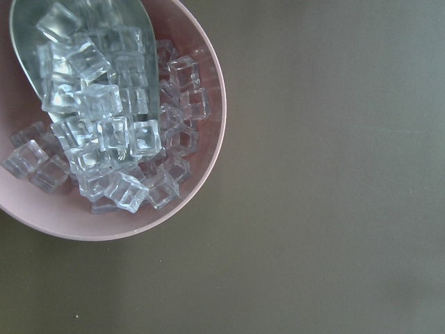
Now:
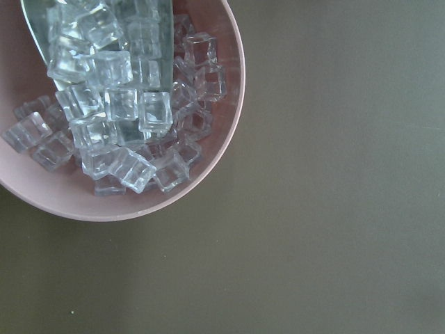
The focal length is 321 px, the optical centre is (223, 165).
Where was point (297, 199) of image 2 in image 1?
[281, 203]
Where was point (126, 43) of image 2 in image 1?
[114, 74]
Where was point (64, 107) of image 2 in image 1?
[59, 136]
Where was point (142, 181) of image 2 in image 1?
[137, 201]
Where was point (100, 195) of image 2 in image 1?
[97, 212]
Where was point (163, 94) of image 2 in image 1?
[151, 121]
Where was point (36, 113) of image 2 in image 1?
[32, 141]
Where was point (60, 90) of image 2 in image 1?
[54, 122]
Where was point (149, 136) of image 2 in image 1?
[140, 158]
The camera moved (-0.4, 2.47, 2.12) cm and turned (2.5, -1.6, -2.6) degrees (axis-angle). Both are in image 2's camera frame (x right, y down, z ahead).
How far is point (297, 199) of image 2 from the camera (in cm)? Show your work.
In image 1: (281, 203)
Lens distortion: small
With the camera's turn undone = (281, 203) rotated by (-2.5, 1.6, 2.6) degrees = (289, 220)
Shift in y = 220 - 199 = 21 px
Pixels from centre = 220 - 165 = 55 px
Depth = (focal length * move down - pixels from centre * move ahead) / shift = (321 * 2.47 - 55 * 2.12) / 21 = (792.87 - 116.6) / 21 = 676.27 / 21 = 32.2 cm
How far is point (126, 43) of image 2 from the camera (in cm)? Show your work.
In image 1: (114, 74)
Lens distortion: small
With the camera's turn undone = (114, 74) rotated by (-2.5, 1.6, 2.6) degrees = (129, 85)
Shift in y = 85 - 43 = 42 px
Pixels from centre = 85 - 165 = -80 px
Depth = (focal length * move down - pixels from centre * move ahead) / shift = (321 * 2.47 - (-80) * 2.12) / 42 = (792.87 - (-169.6)) / 42 = 962.47 / 42 = 22.9 cm
